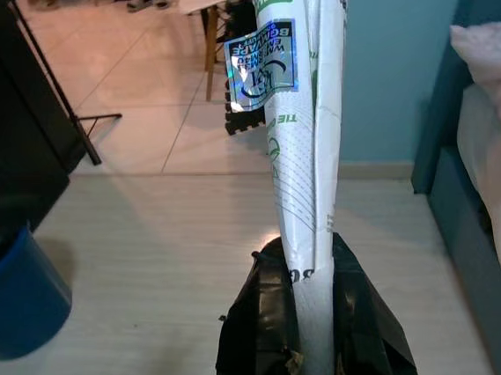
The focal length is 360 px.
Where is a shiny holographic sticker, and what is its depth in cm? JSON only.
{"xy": [261, 57], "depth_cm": 10.1}
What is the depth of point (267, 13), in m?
0.099
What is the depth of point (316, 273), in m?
0.076
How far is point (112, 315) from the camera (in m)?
0.916
